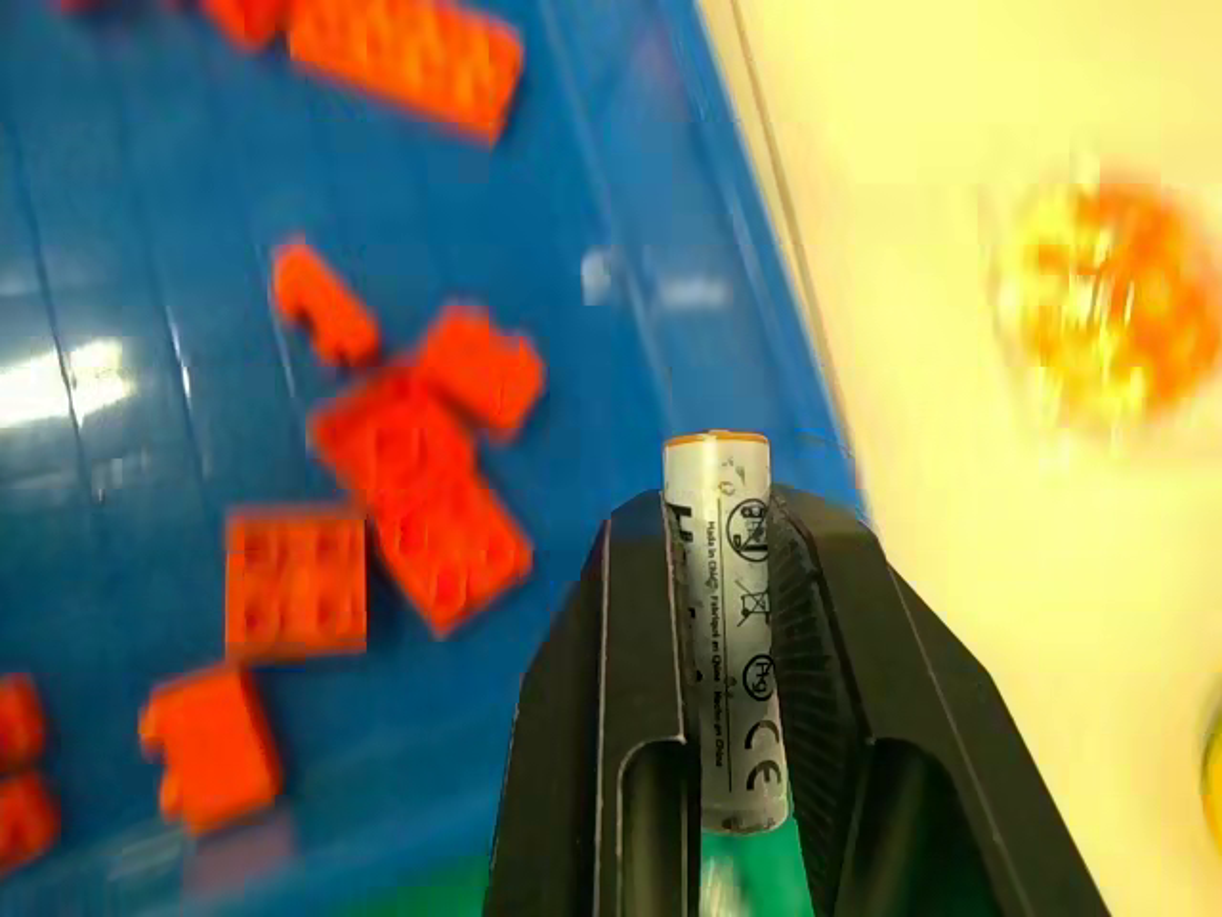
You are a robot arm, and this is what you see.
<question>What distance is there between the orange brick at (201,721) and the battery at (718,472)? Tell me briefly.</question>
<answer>About 0.134m apart.</answer>
